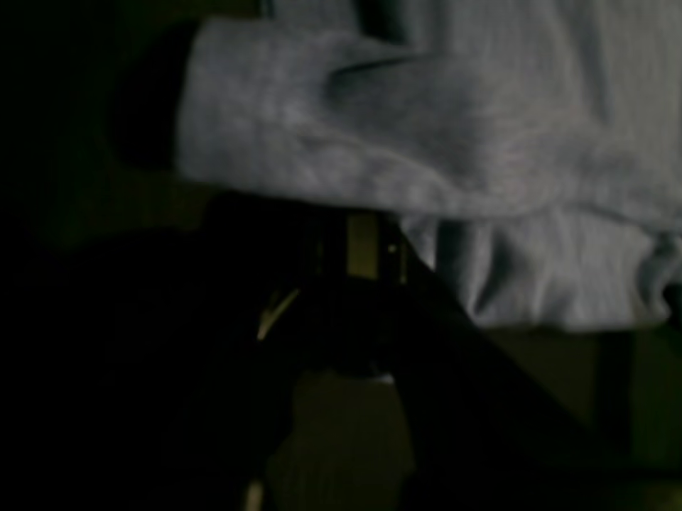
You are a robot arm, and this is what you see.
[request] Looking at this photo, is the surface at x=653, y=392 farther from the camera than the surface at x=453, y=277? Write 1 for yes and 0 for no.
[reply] 1
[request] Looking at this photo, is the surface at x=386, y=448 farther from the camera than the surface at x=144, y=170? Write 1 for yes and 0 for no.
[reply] 1
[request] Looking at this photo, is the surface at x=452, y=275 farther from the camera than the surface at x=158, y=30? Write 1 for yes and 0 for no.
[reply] 1
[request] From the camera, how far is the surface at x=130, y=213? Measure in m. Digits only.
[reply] 0.092
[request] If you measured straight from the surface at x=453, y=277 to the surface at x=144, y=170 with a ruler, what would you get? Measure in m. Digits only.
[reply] 0.108
